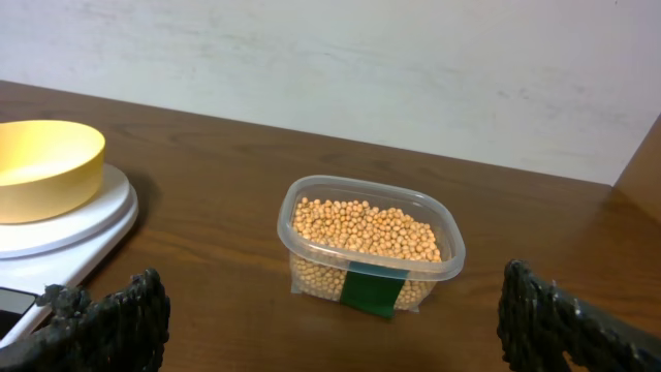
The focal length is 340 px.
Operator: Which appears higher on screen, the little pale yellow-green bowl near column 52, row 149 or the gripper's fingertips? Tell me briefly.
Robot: The little pale yellow-green bowl near column 52, row 149 is higher in the image.
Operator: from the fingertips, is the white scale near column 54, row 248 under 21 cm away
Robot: Nope.
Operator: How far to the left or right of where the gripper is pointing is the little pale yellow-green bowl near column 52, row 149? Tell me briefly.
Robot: About 27.1 cm left.
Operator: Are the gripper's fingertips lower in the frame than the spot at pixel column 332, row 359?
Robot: Nope.
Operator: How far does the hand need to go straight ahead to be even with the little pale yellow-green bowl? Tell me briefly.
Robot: The little pale yellow-green bowl is 23.5 cm ahead.
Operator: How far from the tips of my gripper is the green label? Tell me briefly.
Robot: Close to 19.4 cm.
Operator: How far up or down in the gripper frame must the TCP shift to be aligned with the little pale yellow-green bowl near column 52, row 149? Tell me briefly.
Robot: It's 3.3 cm down in the gripper's frame.
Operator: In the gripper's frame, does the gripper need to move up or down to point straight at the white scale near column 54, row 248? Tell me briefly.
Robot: You'd move down.
